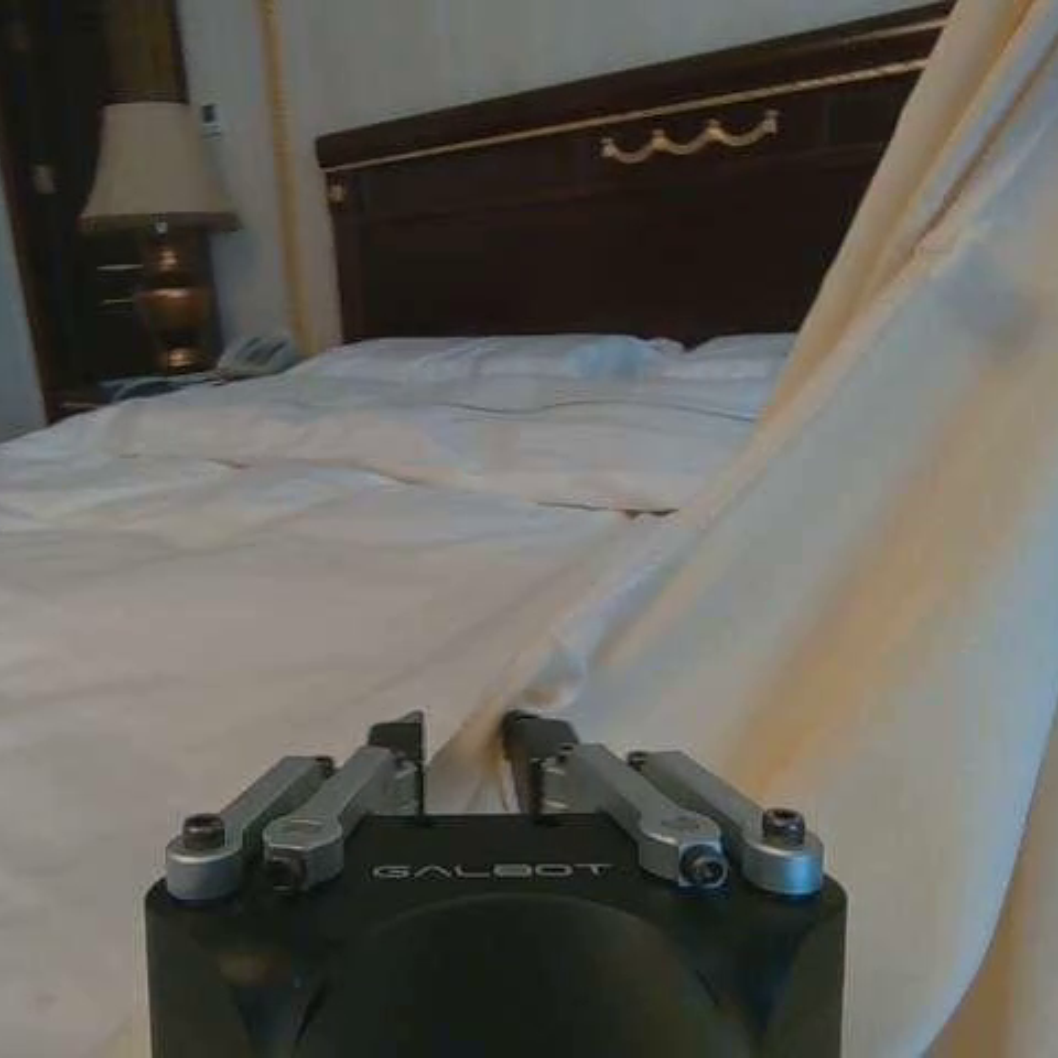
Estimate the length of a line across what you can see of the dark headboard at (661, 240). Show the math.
Physical size ≈ 54.0 cm
Edges: (625, 70), (683, 338)
Size in pixels = √((683 − 625)² + (338 − 70)²) = 274 px
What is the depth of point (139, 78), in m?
2.64
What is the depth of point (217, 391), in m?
1.59
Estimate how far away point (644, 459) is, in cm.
81.7
